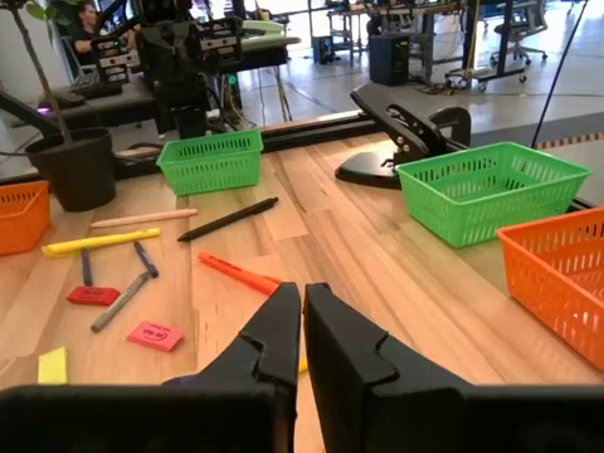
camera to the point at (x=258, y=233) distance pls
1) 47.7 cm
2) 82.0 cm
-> 1)
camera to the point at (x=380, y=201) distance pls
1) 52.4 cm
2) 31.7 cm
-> 1)
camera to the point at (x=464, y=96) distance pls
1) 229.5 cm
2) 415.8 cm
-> 2)
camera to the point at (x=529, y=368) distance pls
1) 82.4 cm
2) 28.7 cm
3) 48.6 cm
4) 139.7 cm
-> 2)
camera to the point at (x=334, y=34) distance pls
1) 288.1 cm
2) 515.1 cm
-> 2)
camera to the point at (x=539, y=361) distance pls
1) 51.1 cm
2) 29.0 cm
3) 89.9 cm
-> 2)
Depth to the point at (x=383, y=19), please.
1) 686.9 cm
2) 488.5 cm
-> 2)
